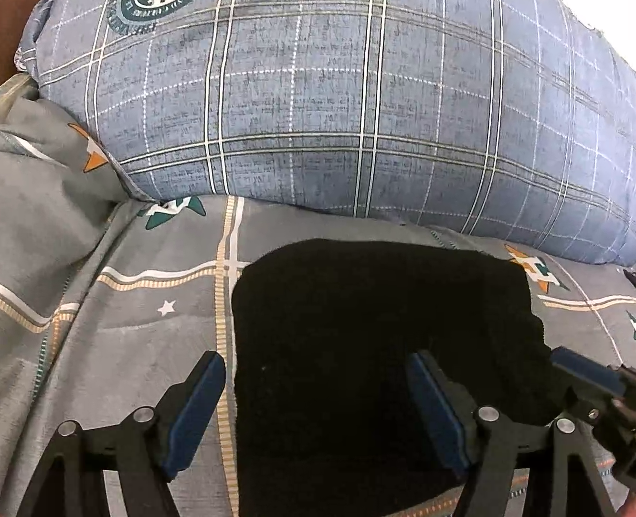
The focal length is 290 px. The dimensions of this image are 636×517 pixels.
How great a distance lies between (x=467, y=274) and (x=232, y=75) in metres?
0.28

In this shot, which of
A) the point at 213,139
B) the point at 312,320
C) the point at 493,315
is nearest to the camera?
the point at 312,320

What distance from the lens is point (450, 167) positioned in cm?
30.6

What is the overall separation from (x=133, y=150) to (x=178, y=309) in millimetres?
203

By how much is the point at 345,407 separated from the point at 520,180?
0.37m

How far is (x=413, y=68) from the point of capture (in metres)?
0.26

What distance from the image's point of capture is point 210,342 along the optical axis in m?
0.18

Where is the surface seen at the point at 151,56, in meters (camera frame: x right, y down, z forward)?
(-0.176, -0.220, 0.222)

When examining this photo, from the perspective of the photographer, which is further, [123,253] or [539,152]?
[539,152]

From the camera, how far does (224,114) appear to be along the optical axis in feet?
0.86

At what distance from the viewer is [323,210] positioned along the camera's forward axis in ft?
1.09

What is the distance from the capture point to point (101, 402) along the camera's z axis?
5.23 inches

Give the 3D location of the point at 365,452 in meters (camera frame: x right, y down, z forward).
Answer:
(0.019, 0.076, 0.097)

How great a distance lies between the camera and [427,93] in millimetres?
267

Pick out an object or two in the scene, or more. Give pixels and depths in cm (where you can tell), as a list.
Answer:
- blue plaid pillow (355, 97): 26.6 cm
- crumpled grey blanket (11, 193)
- black pants (378, 365): 12.1 cm
- grey patterned bedsheet (91, 346): 15.9 cm

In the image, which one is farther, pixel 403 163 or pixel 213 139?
pixel 403 163

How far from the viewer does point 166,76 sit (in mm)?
235

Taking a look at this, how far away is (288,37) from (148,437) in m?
0.33
